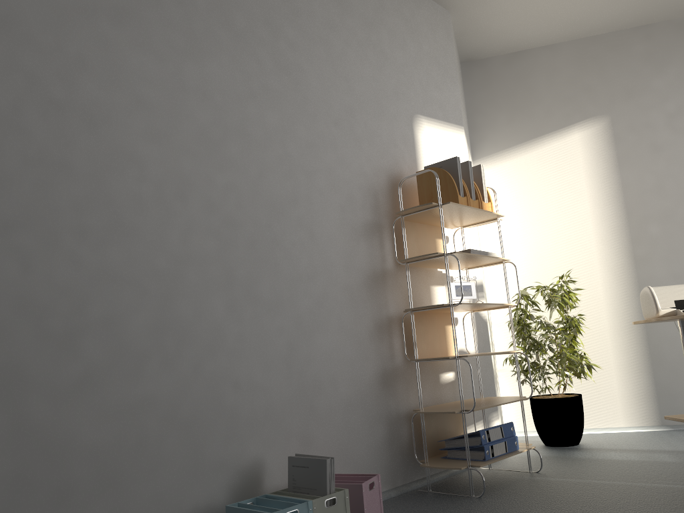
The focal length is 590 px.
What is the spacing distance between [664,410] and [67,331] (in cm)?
394

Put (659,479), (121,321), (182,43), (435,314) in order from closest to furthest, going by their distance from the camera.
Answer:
1. (121,321)
2. (182,43)
3. (659,479)
4. (435,314)

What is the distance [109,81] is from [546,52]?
3.70 metres

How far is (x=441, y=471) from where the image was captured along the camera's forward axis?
316 cm

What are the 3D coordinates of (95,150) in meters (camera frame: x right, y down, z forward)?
(-0.85, -0.37, 2.05)

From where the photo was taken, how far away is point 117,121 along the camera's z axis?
2.13 metres

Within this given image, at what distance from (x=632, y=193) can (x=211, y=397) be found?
3.57 meters

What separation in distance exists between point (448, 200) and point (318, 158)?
73cm

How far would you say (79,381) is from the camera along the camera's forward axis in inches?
73.9

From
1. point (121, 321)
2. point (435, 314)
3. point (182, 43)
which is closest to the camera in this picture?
point (121, 321)

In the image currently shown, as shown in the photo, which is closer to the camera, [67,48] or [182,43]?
[67,48]

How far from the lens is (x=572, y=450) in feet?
11.9

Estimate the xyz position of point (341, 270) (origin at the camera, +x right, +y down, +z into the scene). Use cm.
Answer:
(0, 7, 286)

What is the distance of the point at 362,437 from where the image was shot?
109 inches

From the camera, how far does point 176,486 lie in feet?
6.73

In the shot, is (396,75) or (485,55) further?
(485,55)

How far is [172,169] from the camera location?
2265 millimetres

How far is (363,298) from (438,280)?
695 mm

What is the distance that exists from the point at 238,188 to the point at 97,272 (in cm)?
72

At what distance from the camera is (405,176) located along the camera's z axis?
3395 mm

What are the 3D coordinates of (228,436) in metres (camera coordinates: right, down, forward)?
(-0.43, 0.68, 2.24)

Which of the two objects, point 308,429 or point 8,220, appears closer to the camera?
point 8,220

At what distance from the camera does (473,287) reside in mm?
3157
